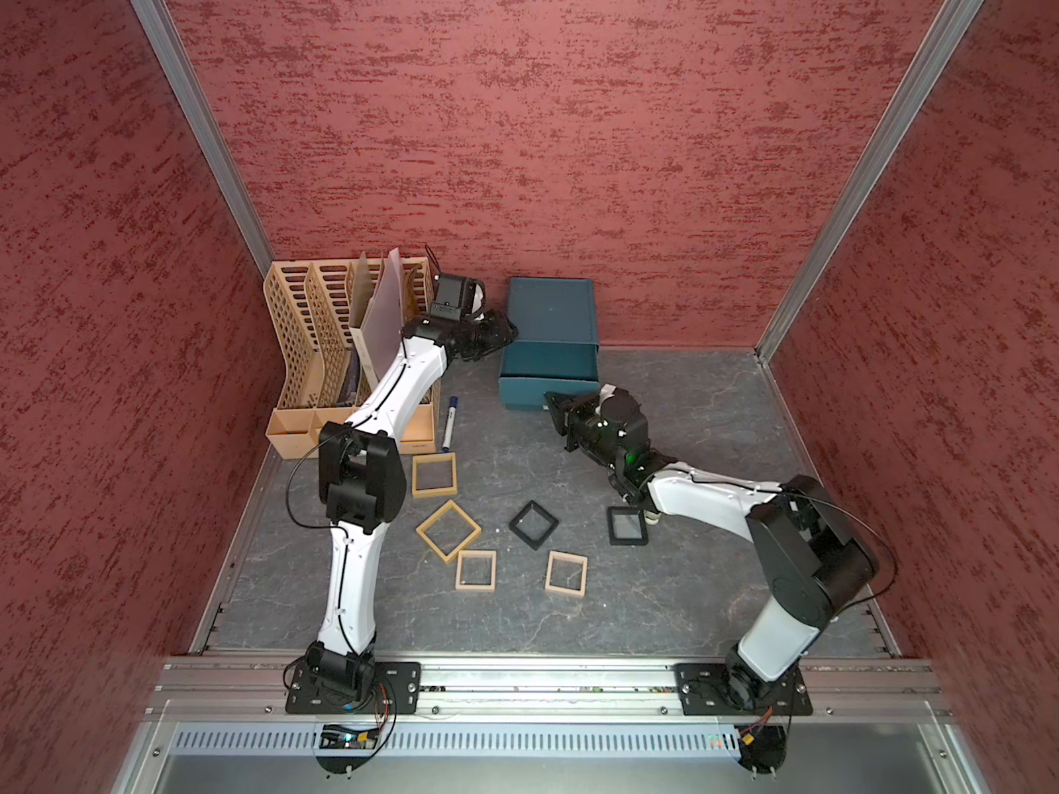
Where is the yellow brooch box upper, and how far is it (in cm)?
(432, 475), 100.5 cm
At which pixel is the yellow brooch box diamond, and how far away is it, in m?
(448, 529), 0.929 m
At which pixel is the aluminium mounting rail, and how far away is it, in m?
(468, 693), 0.767 m
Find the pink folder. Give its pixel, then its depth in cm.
(385, 312), 94.0 cm
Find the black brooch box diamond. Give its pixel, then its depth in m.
(535, 544), 0.913 m
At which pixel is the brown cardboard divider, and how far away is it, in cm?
(361, 285), 96.9 cm
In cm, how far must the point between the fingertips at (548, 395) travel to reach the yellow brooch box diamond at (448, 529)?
32.5
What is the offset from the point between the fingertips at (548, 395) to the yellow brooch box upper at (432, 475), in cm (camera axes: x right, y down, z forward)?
-23.5, 16.9, 11.8
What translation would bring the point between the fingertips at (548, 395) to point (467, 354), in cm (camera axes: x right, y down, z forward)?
-14.9, -7.7, 0.7
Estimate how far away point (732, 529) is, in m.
0.563
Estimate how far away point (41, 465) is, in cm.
56.8
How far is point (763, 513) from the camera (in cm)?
49.7
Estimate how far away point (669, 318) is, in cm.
120.2
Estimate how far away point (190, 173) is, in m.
0.831
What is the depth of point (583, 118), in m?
0.837
